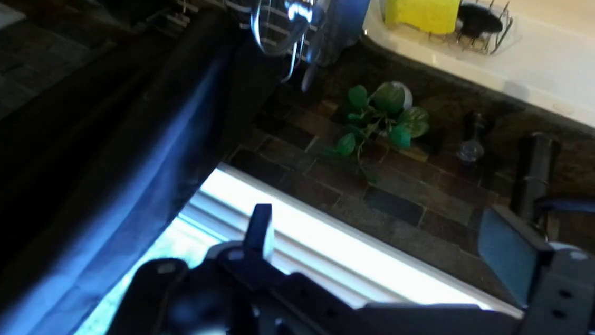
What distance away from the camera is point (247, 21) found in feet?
1.803

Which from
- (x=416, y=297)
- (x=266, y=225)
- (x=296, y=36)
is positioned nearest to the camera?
(x=266, y=225)

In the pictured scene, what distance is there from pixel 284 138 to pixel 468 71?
0.325 m

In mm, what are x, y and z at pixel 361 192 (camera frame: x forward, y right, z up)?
(634, 105, -41)

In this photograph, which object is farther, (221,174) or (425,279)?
(221,174)

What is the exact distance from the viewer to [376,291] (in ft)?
1.960

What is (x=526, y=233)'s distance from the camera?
12.8 cm

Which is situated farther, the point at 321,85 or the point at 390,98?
the point at 321,85

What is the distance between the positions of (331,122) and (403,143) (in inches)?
7.45

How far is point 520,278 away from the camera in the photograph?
0.129 metres

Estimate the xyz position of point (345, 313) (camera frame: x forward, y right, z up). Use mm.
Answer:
(83, 10, -32)

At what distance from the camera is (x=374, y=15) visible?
25.80 inches

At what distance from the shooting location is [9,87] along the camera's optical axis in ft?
2.657

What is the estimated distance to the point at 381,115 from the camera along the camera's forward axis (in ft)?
2.075

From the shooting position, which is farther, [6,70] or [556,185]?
[6,70]

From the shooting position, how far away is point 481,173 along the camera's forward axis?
690mm

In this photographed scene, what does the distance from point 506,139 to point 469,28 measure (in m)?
0.192

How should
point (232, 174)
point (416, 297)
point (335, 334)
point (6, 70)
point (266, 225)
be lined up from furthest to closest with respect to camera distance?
point (6, 70) → point (232, 174) → point (416, 297) → point (266, 225) → point (335, 334)

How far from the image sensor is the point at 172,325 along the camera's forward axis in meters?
0.091

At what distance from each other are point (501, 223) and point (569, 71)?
650 millimetres

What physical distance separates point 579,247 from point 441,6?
0.441 meters

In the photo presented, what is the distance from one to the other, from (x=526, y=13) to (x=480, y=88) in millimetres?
205

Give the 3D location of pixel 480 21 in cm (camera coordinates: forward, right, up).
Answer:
(61.7, 29.0, 23.2)
